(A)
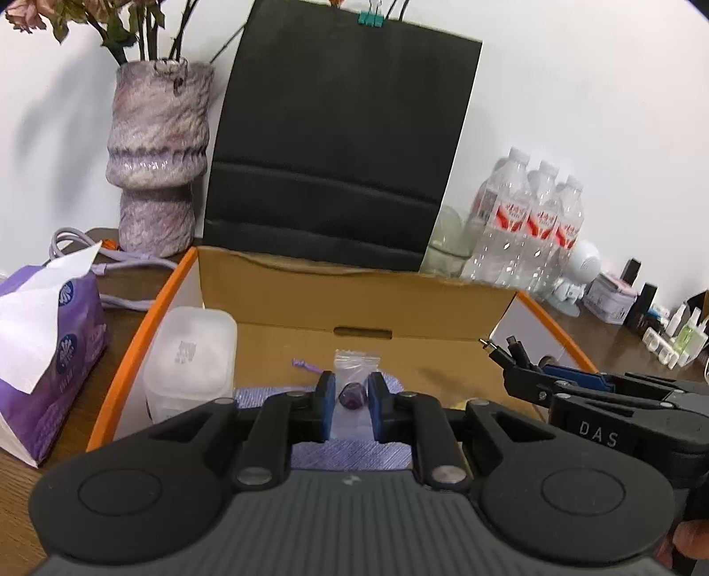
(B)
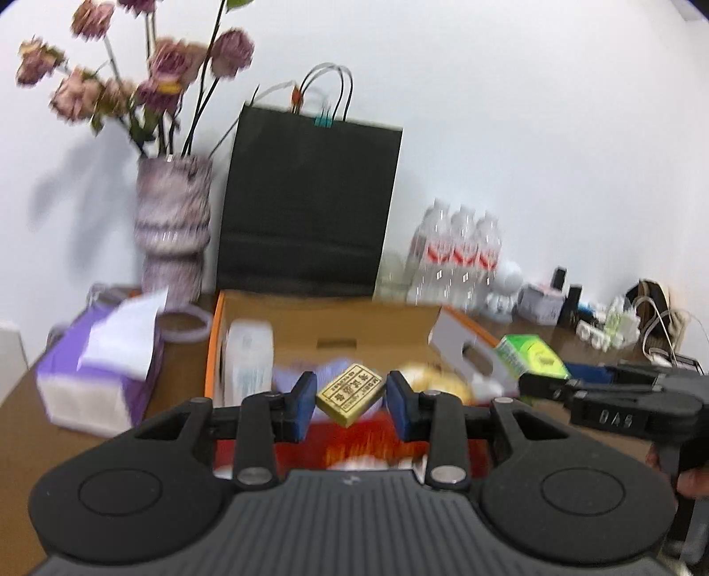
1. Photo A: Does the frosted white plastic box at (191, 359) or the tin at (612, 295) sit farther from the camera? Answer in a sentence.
Between the tin at (612, 295) and the frosted white plastic box at (191, 359), the one that lies farther from the camera is the tin.
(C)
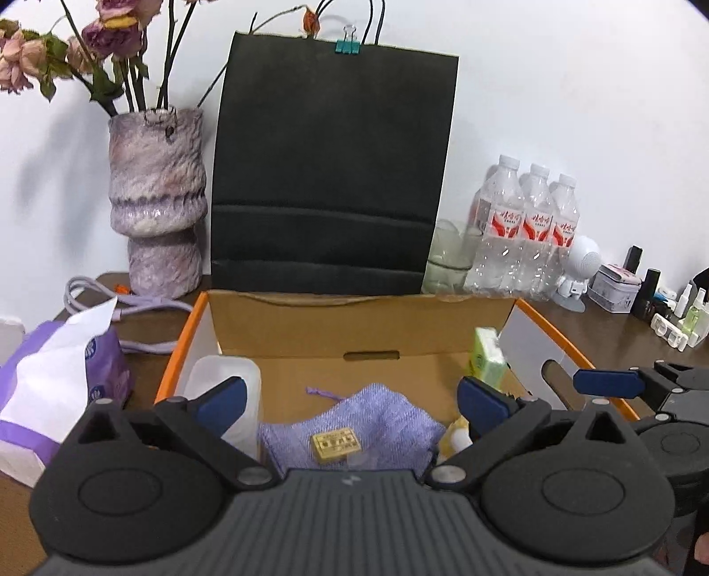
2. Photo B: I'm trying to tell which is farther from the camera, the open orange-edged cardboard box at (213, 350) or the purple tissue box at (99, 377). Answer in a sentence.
From the camera's viewpoint, the farther of the open orange-edged cardboard box at (213, 350) and the purple tissue box at (99, 377) is the open orange-edged cardboard box.
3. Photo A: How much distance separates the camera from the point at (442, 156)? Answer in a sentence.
The point at (442, 156) lies at roughly 320 mm from the camera.
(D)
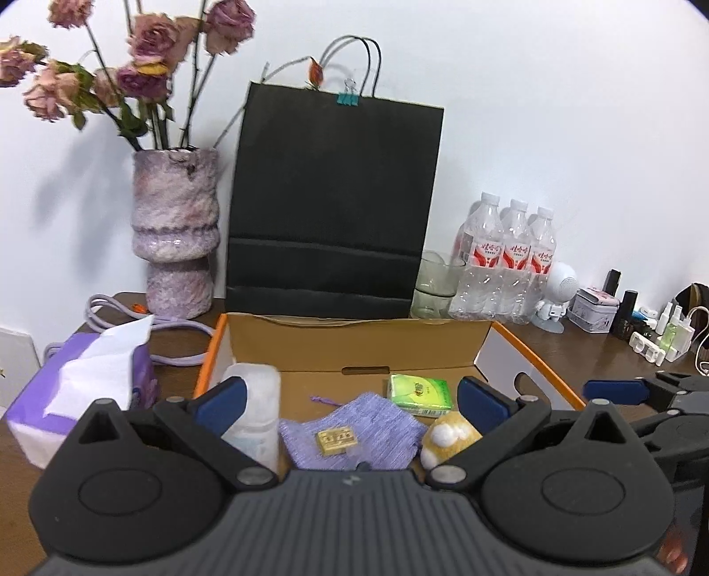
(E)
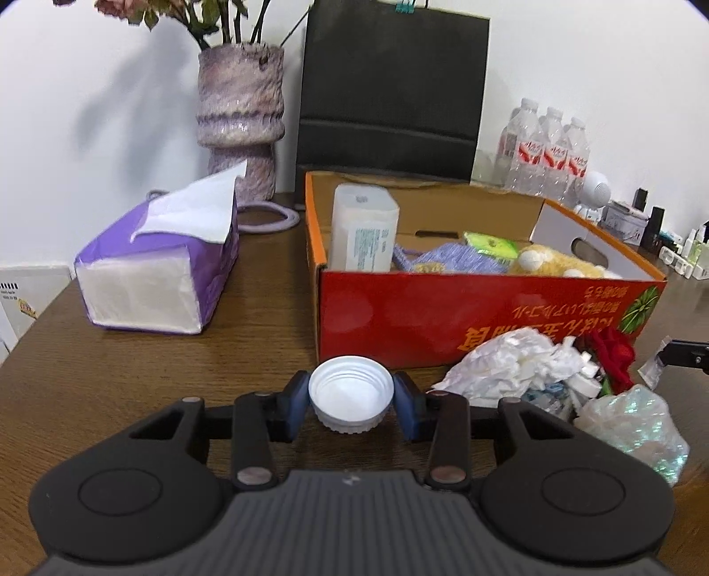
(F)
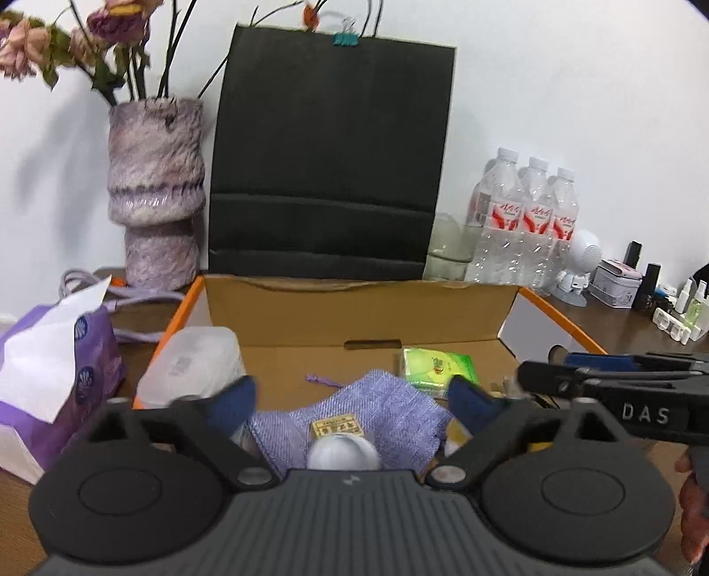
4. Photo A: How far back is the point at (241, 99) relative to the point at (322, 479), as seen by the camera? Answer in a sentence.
The range offset of the point at (241, 99) beyond the point at (322, 479) is 216 mm.
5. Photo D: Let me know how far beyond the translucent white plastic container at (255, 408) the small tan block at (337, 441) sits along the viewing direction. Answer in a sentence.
The extra depth of the small tan block at (337, 441) over the translucent white plastic container at (255, 408) is 62 mm.
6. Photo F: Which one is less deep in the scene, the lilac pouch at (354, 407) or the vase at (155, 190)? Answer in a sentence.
Between the lilac pouch at (354, 407) and the vase at (155, 190), the one closer to the camera is the lilac pouch.
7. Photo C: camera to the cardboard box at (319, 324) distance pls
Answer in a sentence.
The range from the camera to the cardboard box at (319, 324) is 305 mm.
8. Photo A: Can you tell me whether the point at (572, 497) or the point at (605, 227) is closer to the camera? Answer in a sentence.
When the point at (572, 497) and the point at (605, 227) are compared by distance to the camera, the closer is the point at (572, 497).
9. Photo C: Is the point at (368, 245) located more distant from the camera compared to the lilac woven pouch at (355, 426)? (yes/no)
Yes
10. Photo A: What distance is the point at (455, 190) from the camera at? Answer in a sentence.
Along the camera's viewing axis, the point at (455, 190) is 461 mm out.
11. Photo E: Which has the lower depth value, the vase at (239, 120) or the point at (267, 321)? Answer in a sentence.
In the comparison between the vase at (239, 120) and the point at (267, 321), the closer to the camera is the point at (267, 321).
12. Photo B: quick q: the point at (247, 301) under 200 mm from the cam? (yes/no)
No
